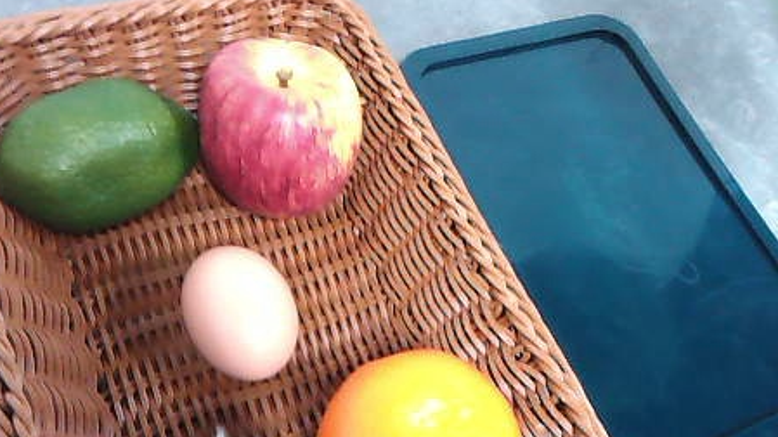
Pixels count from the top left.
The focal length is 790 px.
> Could you tell me whether the apple at (278, 97) would fit into a gap 40 millimeters wide? (yes/no)
no
> I'm curious how wide the egg at (236, 297) is.
around 44 millimeters
> From this vantage point, how far off is the green fruit at (104, 148)?
around 315 millimeters
